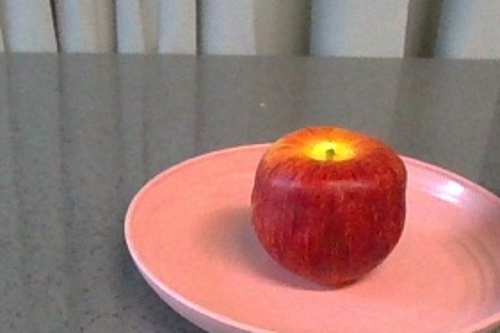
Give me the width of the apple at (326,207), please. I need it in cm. My estimate is 6.9 centimetres.
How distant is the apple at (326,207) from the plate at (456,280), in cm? My estimate is 8.4 centimetres.
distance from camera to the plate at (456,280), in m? It's roughly 0.340 metres from the lens.
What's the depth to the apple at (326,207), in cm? I'd estimate 30.3 centimetres.
